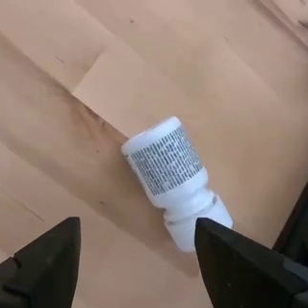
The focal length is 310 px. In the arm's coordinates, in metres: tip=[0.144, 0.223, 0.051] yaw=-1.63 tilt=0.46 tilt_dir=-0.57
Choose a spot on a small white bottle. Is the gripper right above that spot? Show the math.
Small white bottle: pixel (177, 183)
Going straight down, the gripper lands at: (103, 212)
Error right in the picture ≈ 0.033 m
Error up in the picture ≈ 0.016 m
Picture right, in the arm's axes = (cos(yaw), sin(yaw)) = (cos(-1.63), sin(-1.63)) = (-0.059, -0.998)
Picture up, in the arm's axes = (-sin(yaw), cos(yaw)) = (0.998, -0.059)
Move = error right * picture right + error up * picture up = 0.033 * (-0.059, -0.998) + 0.016 * (0.998, -0.059) = (0.014, -0.034) m
Goal = tip + move = (0.144, 0.223) + (0.014, -0.034) = (0.158, 0.189) m
Distance to move = sqrt(0.014^2 + (-0.034)^2) = 0.037 m
Lined up (within 0.02 m)? 0.037 >= 0.02, so no
